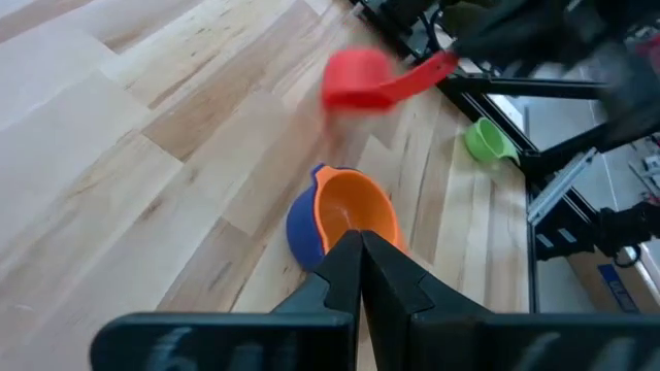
Find the depth of the point at (194, 67). Report lengths in centimeters. Leave out the unit.
Answer:
29.4
Find the depth of the point at (140, 204). Report lengths in centimeters. Leave out the unit.
Answer:
22.7
Find the depth of the point at (78, 267). Report lengths in centimeters. Leave out the unit.
Answer:
19.5
Find the depth of the point at (262, 112). Report lengths in centimeters. Leave out the unit.
Answer:
31.8
Find the depth of the point at (646, 175). Report lengths in centimeters. Leave out the unit.
Answer:
483.8
